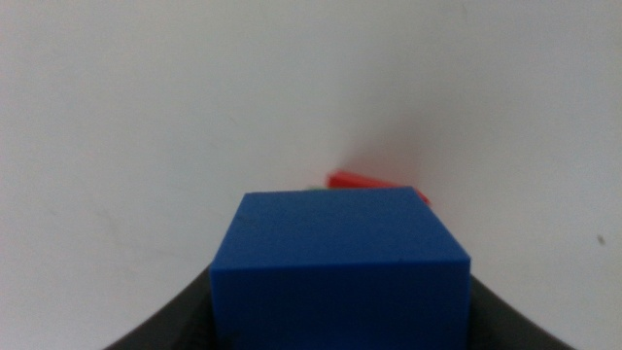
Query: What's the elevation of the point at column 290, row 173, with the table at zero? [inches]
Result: Its height is 0.0 in.
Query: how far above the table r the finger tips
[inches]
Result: The drop is 5.4 in.
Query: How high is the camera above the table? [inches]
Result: It's 10.0 in up.
